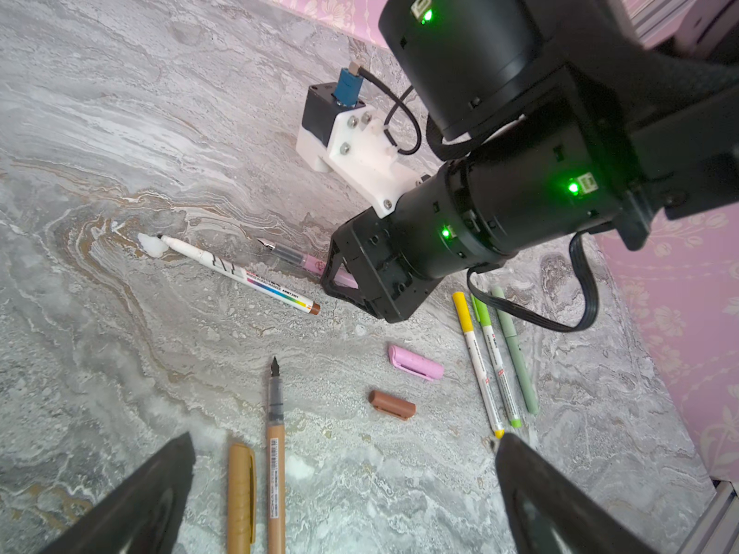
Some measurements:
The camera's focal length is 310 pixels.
[request] If one sentence says the brown-ended white pen @ column 239, row 278 is not left of centre and another says the brown-ended white pen @ column 239, row 278 is not right of centre, which sentence is correct, the first or the second?
[1] the second [2] the first
[reply] 1
[request] After a quarter turn clockwise, is the brown-ended white pen @ column 239, row 278 below or above the brown cap @ column 391, row 405?
[1] above [2] below
[reply] 1
[request] Suppose the frame gets spun around a half turn. Would the tan pen @ column 275, row 456 then be to the right or left of the brown cap @ column 391, row 405?
[1] left [2] right
[reply] 2
[request] If the yellow pen @ column 479, row 365 were exchanged with the tan pen @ column 275, row 456, would the yellow pen @ column 479, row 365 have to travel leftward in the camera's view?
[1] no [2] yes
[reply] 2
